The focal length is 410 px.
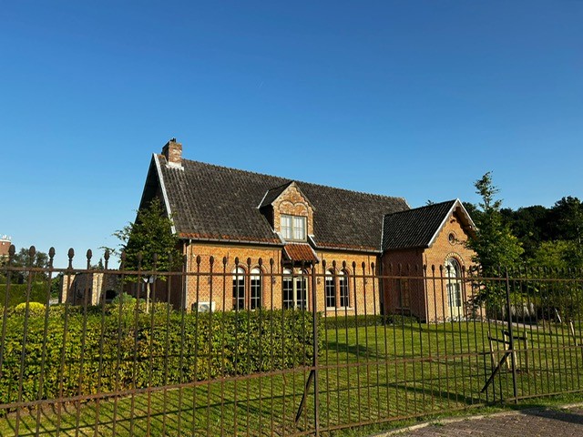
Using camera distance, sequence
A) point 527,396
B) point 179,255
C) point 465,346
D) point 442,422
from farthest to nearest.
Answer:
point 179,255 > point 465,346 > point 527,396 > point 442,422

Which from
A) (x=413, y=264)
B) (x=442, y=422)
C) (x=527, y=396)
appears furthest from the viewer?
(x=413, y=264)

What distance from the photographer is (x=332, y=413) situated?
7148 mm

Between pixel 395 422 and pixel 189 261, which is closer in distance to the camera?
pixel 395 422

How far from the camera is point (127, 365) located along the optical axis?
338 inches

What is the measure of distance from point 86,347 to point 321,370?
19.4 ft

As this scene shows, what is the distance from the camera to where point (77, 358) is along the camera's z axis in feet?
25.5

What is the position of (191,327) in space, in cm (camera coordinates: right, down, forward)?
(-225, 246, 915)

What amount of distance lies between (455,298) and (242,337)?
1619 centimetres

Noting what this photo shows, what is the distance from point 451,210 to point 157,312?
1907 centimetres

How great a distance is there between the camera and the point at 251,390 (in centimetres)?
902

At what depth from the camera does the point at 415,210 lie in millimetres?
25953

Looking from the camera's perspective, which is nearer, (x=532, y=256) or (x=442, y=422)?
(x=442, y=422)

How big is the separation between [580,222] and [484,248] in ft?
39.8

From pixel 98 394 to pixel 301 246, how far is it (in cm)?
1799

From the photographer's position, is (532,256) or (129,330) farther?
(532,256)

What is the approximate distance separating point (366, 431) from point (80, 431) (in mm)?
4485

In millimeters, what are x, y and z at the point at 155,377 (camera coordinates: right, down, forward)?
(-2996, 3497, 8914)

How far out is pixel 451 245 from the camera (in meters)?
24.3

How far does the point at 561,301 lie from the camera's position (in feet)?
36.0

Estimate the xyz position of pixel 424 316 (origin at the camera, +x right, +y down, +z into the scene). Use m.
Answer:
(7.23, 5.34, 22.09)

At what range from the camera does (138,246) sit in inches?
621

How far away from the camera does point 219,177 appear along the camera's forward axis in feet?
76.1
